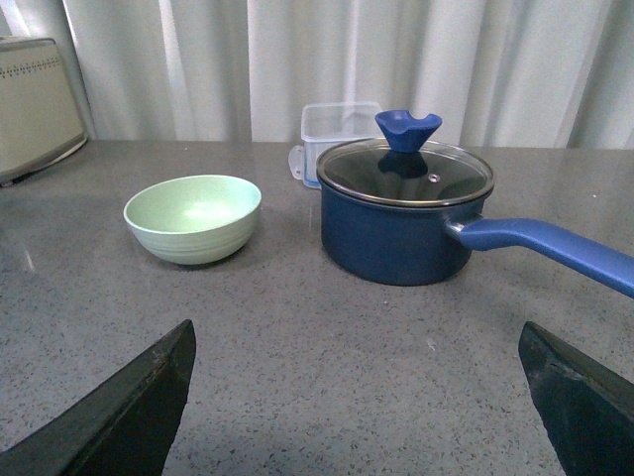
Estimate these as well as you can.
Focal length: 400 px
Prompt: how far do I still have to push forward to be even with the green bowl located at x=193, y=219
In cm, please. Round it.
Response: That'd be 33 cm.

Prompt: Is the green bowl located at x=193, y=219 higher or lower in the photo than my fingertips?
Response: In the photo, the green bowl located at x=193, y=219 appears higher than the fingertips.

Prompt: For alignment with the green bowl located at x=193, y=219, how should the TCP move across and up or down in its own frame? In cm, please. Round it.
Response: You'd move 15 cm to the left and 13 cm down.

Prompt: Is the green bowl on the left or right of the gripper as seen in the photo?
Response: Left.

